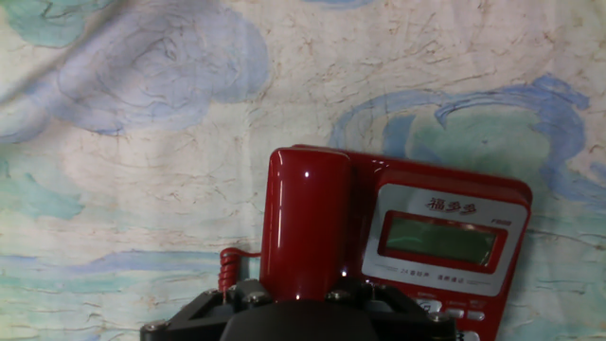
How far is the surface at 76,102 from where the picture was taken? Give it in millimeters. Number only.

317

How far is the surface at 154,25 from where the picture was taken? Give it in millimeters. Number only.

311

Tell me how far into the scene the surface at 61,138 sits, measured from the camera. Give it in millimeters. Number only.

328

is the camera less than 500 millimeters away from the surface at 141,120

yep

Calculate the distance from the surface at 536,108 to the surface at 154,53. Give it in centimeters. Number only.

28.6

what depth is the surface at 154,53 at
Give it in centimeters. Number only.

31.9

